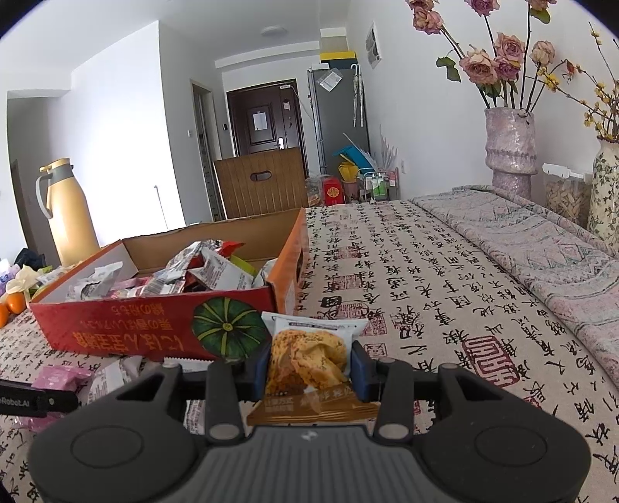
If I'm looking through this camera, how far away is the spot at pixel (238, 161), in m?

Approximately 1.170 metres.

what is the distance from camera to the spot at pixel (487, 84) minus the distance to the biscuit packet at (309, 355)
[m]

About 0.280 metres.

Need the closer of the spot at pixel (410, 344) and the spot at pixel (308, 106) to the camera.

the spot at pixel (410, 344)

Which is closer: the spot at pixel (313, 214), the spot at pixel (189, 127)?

The nearer one is the spot at pixel (313, 214).

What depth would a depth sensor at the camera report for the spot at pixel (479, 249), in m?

Roughly 0.359 metres.

